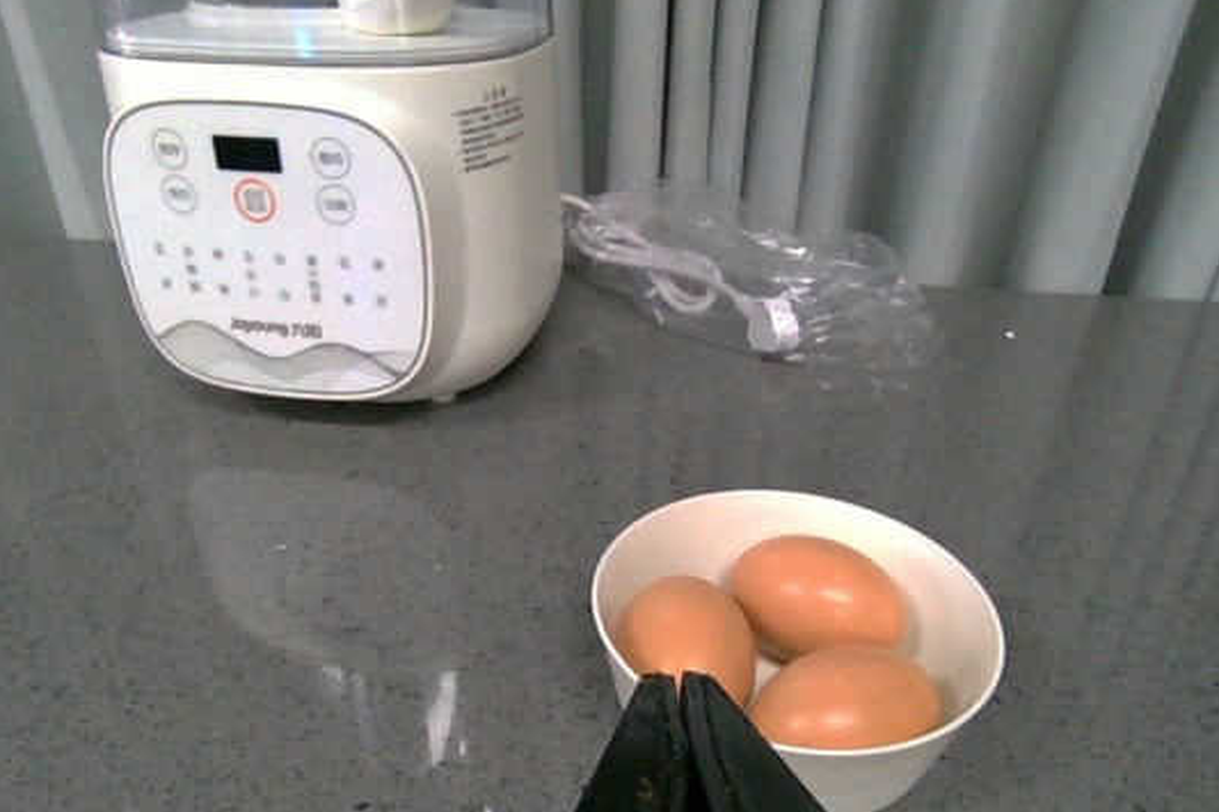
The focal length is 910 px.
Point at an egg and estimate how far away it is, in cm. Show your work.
Location: (682, 623)
Edge pixels: (623, 611), (754, 652)
Span in the image = √((754 − 623)² + (652 − 611)²) = 137 px
Actual span ≈ 4.0 cm
Depth = focal length × actual span ÷ span in the image = 910 × 4.0 ÷ 137 = 26.6 cm
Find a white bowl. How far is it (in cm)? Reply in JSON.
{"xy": [694, 536], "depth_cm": 30.8}
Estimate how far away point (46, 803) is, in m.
0.259
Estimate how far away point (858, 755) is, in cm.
21.8
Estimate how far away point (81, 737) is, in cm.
27.9
